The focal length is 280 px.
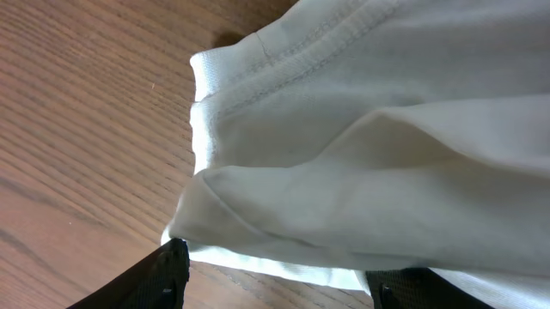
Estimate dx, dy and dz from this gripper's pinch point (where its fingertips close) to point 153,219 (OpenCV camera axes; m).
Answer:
(-0.056, -0.003, 0.034)

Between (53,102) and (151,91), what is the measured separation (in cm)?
4.9

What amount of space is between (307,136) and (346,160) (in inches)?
0.54

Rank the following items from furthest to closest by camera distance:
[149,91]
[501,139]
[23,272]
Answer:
[23,272], [149,91], [501,139]

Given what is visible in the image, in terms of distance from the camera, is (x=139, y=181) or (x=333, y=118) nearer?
(x=333, y=118)

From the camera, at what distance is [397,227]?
0.260ft

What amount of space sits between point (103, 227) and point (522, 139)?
0.560 feet

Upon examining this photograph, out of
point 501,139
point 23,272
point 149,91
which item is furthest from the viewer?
point 23,272

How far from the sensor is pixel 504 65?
6.8 cm

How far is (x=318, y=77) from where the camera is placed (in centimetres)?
7.6

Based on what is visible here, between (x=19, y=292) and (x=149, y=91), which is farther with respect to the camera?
(x=19, y=292)

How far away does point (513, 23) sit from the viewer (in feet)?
0.212

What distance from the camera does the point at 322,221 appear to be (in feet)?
0.273

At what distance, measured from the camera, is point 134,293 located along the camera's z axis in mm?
61

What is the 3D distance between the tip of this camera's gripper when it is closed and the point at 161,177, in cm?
5.8

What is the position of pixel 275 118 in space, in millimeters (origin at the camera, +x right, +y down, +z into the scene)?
(0, -10, 82)

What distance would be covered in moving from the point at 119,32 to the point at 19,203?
0.397 ft

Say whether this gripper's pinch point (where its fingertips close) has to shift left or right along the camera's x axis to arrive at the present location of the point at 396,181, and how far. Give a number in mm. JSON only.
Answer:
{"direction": "right", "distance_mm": 35}

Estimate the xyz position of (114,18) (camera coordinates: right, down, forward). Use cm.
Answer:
(-5.6, -4.7, 9.6)

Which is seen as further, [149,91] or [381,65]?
[149,91]

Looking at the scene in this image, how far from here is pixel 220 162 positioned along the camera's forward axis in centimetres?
9.0

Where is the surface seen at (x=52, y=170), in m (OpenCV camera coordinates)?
(-0.107, 0.008, 0.133)

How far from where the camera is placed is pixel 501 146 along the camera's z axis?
0.072 metres

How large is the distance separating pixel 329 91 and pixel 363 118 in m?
0.012

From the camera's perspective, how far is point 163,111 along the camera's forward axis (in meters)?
0.105

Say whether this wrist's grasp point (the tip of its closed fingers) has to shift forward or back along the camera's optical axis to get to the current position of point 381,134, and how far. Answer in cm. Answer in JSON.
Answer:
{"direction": "back", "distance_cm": 1.9}

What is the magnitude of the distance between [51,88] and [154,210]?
0.066 meters
